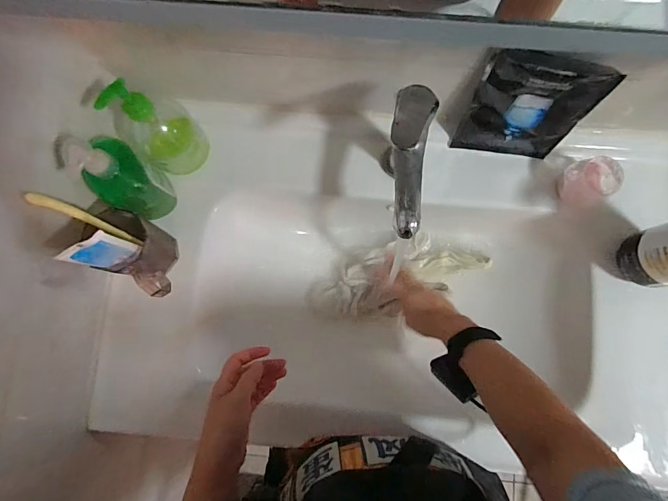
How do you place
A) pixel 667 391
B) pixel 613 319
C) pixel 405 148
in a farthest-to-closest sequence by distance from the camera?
pixel 613 319 > pixel 667 391 > pixel 405 148

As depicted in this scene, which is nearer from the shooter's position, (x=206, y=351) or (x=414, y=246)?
(x=206, y=351)

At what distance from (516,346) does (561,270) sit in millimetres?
136

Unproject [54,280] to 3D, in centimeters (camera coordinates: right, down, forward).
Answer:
(-32.0, 3.5, 44.5)

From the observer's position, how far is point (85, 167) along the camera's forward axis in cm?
42.0

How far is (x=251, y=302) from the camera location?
60.9cm

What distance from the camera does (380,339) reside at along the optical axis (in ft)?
2.078

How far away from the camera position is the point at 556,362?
52.3 centimetres

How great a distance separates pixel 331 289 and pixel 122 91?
0.400 metres

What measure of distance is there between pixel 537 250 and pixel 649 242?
0.139 m

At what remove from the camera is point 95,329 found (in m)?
0.518

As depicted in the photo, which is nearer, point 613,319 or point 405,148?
point 405,148

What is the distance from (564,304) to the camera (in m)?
0.522

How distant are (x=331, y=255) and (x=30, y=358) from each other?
424 millimetres

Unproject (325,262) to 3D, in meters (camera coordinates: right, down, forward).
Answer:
(-0.014, 0.022, 0.663)

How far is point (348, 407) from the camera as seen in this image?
62.6 centimetres

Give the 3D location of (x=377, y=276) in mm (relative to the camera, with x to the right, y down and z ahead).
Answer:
(75, 44, 637)

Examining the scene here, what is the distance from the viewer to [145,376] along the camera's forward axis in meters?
0.519

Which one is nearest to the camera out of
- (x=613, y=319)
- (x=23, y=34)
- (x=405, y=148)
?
(x=405, y=148)

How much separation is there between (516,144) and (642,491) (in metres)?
0.412

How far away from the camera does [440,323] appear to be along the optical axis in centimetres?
55.0

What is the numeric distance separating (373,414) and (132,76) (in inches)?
23.64

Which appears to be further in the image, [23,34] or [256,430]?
[256,430]
